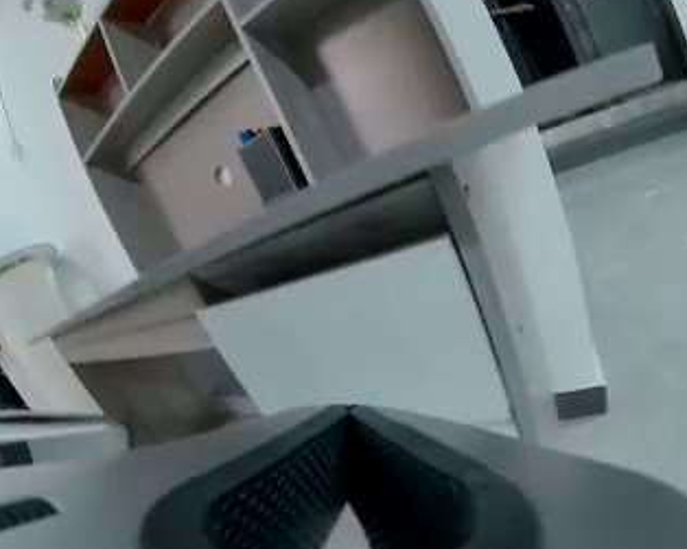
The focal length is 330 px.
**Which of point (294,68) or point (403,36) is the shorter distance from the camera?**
point (403,36)

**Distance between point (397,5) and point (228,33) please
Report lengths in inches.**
10.8 inches

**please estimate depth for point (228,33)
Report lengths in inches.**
17.4 inches

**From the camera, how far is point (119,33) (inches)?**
19.5 inches

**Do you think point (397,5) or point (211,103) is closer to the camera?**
point (397,5)

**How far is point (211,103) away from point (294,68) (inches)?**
8.1 inches

